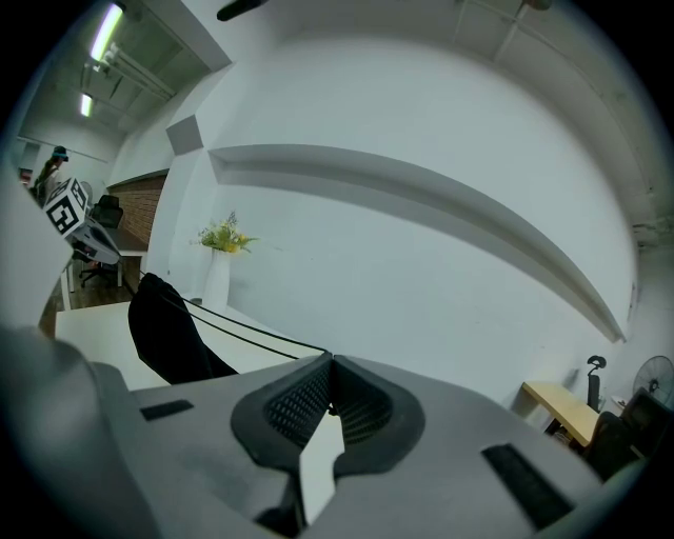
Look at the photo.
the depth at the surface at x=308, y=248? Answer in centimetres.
70 centimetres or so.
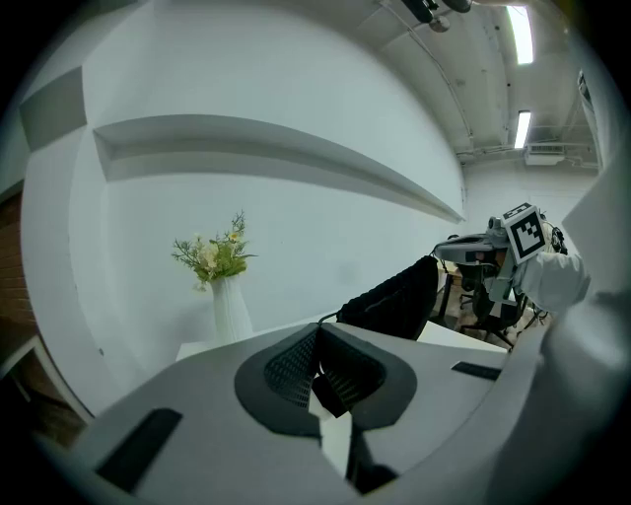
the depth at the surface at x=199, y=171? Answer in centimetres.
44 centimetres or so.
